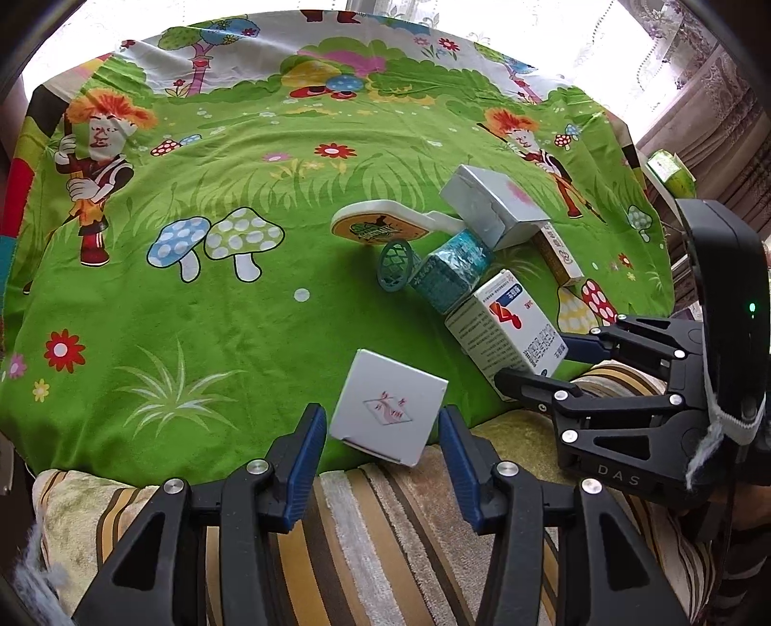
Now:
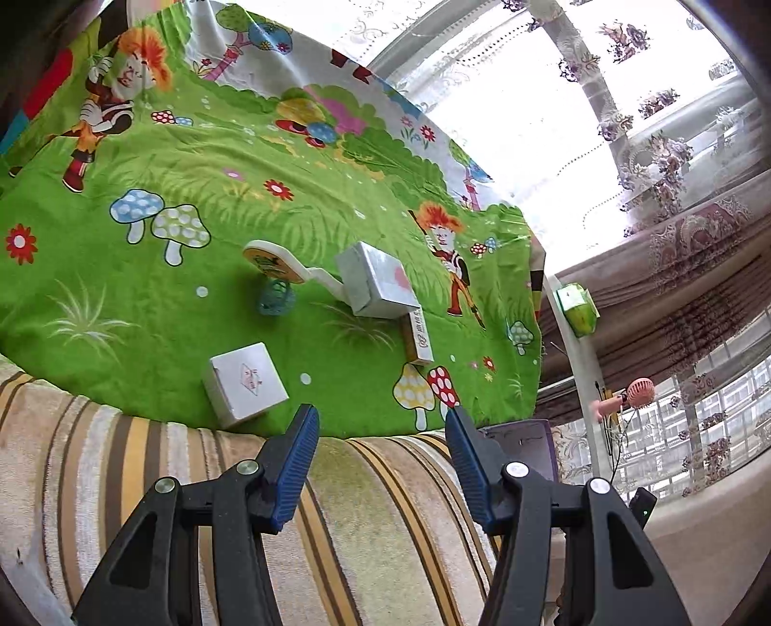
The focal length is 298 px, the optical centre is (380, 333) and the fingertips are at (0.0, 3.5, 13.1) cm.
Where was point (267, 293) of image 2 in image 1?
[383, 264]
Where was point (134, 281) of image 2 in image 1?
[213, 321]
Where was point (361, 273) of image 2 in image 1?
[480, 200]
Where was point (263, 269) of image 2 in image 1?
[366, 239]
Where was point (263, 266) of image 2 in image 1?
[365, 234]
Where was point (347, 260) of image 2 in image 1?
[457, 192]
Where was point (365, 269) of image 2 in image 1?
[483, 194]
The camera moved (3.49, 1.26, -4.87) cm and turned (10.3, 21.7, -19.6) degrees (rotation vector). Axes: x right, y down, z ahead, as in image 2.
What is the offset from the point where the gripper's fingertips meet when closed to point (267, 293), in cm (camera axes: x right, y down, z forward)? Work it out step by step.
Same point in image 1: (383, 264)
Lens distortion: too large to triangulate
Depth: about 24.4 cm
Right of the camera: about -9.8 cm
Down from the camera: about -3.4 cm
From the fingertips = (right, down, depth) - fingertips = (-9.8, -3.4, 24.4) - (0.0, 3.5, 13.1) = (-9.8, -6.9, 11.3) cm
Would the fingertips close on that exact spot? no
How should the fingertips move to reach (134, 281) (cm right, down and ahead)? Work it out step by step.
Same point in image 1: (213, 321)
Lens distortion: too large to triangulate
Depth: about 16.2 cm
Right of the camera: about -18.2 cm
Down from the camera: about -3.8 cm
From the fingertips = (right, down, depth) - fingertips = (-18.2, -3.8, 16.2) - (0.0, 3.5, 13.1) = (-18.2, -7.3, 3.1) cm
Would the fingertips close on that exact spot? no
